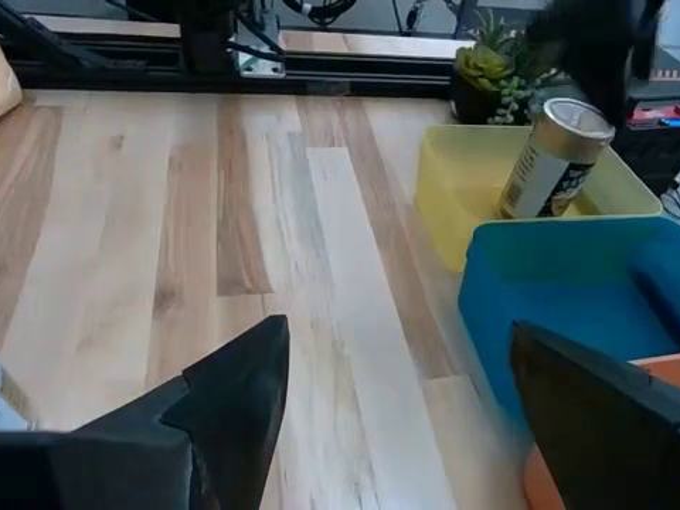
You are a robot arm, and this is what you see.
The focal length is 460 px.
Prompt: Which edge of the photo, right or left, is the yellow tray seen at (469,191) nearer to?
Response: right

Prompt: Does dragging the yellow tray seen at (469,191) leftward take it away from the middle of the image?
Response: no

